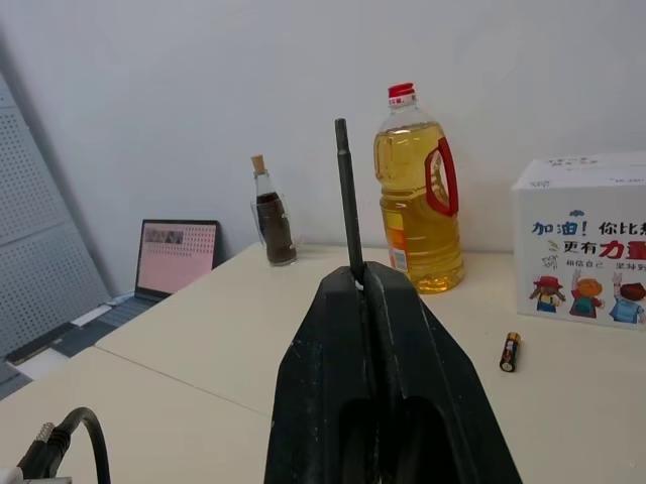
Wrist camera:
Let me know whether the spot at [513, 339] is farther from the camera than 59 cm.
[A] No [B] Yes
A

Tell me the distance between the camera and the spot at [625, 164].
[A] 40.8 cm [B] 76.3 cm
A

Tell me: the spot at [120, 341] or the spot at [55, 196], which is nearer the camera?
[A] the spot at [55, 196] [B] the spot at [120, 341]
B

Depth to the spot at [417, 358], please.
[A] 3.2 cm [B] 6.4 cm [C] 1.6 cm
B

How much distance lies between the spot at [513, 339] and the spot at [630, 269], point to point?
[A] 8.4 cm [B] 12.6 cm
B

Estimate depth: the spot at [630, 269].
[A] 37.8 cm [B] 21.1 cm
A

